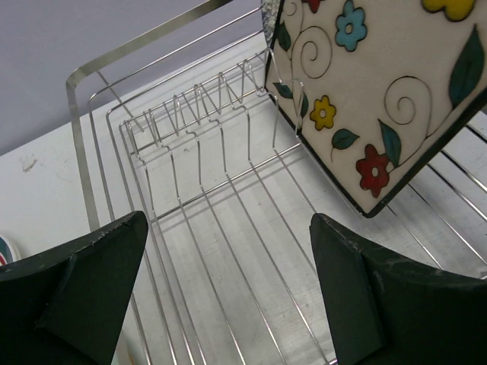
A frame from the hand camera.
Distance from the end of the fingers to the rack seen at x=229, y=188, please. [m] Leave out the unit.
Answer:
0.208
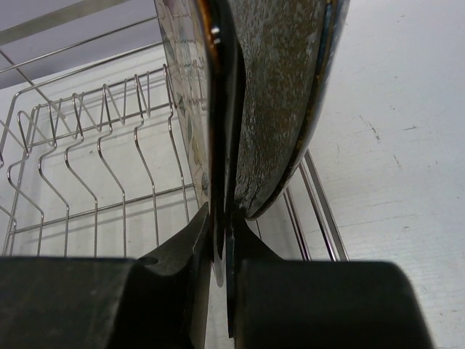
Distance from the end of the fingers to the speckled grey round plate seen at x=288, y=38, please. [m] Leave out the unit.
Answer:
0.086
